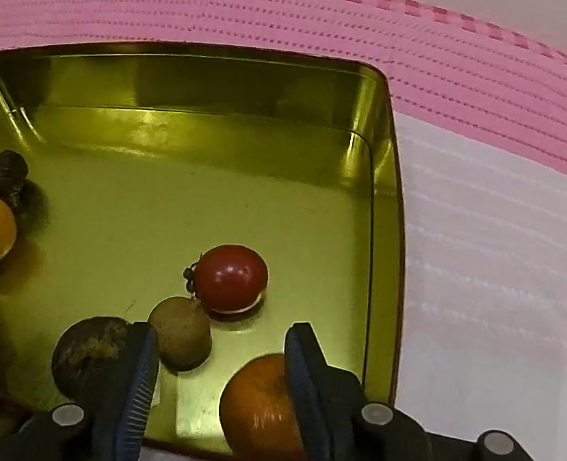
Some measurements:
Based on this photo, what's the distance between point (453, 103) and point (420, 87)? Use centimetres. 2.4 cm
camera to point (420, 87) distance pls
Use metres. 0.262 m
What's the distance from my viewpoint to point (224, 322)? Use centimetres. 17.2 cm
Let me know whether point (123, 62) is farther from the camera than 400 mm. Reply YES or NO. NO
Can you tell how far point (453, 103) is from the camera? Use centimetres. 25.7 cm
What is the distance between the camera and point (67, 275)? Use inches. 7.0 in
